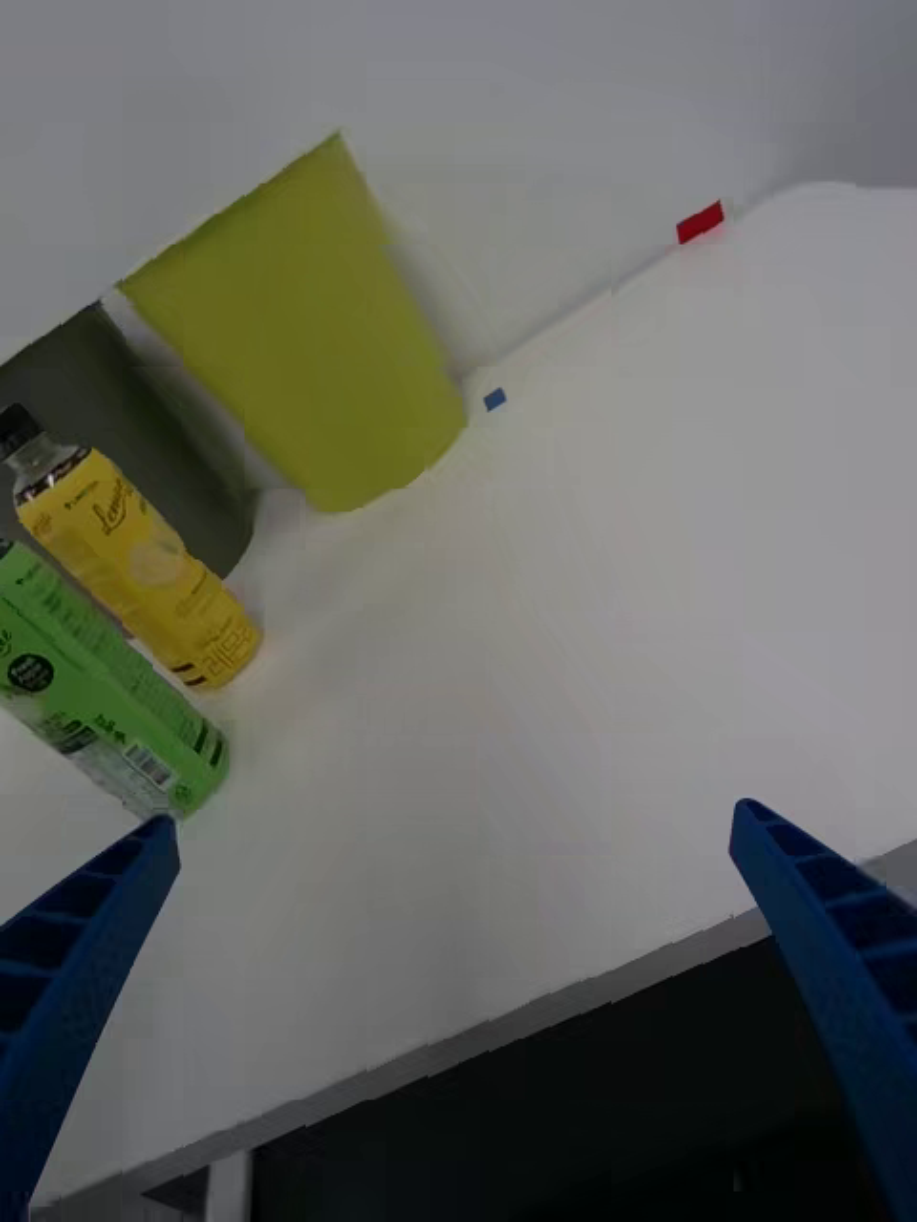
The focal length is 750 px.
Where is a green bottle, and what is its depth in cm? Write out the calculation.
Pixel: (58, 663)
Edges: (38, 734), (126, 646)
Span in pixels = sqrt((126 - 38)**2 + (734 - 646)**2) = 124 px
Real span ~ 5.8 cm
Distance = focal length * real span / span in pixels = 750 * 5.8 / 124 = 35.1 cm
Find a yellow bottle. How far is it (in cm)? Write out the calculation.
Pixel: (85, 510)
Edges: (81, 580), (152, 508)
Span in pixels = sqrt((152 - 81)**2 + (580 - 508)**2) = 101 px
Real span ~ 6.0 cm
Distance = focal length * real span / span in pixels = 750 * 6.0 / 101 = 44.6 cm
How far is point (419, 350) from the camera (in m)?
0.580
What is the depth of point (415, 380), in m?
0.577
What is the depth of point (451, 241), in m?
0.671
